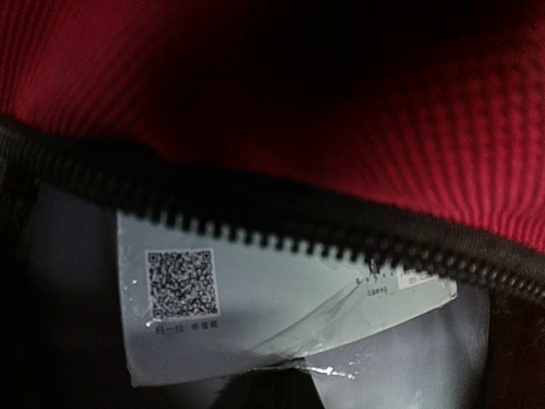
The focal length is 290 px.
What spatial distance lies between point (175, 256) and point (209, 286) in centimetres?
1.3

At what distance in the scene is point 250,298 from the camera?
88 millimetres

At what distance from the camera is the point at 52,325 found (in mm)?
73

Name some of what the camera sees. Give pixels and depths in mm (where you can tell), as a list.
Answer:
- grey label (281,298): 93 mm
- zipper (255,234)

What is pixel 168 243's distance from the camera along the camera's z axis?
0.082 m

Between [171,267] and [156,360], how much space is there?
0.029 m

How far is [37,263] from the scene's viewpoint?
2.99 inches

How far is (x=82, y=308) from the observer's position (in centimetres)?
8.0

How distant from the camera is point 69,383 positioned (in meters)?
0.069

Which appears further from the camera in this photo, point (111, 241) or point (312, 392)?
point (111, 241)

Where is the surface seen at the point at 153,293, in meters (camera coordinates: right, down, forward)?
(-0.036, 0.023, 0.075)

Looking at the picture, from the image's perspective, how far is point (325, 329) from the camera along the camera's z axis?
0.095 m

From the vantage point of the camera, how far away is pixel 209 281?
0.084 meters

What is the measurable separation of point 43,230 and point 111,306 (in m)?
0.039

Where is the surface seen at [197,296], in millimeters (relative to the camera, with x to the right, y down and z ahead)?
(-24, 25, 81)

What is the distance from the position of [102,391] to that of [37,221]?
66 millimetres
